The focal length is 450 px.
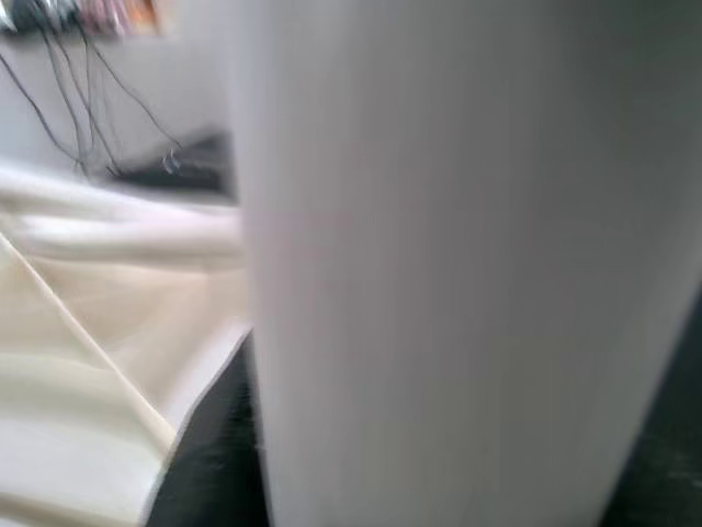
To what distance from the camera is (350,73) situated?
7.4 centimetres

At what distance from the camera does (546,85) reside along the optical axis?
44mm

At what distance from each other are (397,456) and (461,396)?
0.036 feet

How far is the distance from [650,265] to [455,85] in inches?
1.20

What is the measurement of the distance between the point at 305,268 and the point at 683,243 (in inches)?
2.06

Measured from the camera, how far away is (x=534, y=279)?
4.6cm

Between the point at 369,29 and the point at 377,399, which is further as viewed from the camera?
the point at 369,29

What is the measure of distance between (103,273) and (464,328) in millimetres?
275

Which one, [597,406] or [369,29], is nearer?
[597,406]

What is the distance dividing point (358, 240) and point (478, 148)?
22 mm

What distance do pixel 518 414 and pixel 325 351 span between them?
0.02 m

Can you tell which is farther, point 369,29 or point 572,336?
point 369,29

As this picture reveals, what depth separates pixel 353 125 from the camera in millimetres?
72

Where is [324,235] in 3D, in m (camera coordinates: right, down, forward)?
(-0.004, -0.004, 0.072)

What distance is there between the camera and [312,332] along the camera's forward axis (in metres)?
0.06

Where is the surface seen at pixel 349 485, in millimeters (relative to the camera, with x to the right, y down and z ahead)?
(0, 29, 58)

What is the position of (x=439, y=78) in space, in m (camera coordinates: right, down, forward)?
(0.010, -0.019, 0.047)

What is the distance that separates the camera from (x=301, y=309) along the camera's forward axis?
6.5cm

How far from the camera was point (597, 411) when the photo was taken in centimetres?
5.2

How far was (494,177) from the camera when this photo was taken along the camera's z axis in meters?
0.04

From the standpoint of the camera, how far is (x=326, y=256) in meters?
0.07
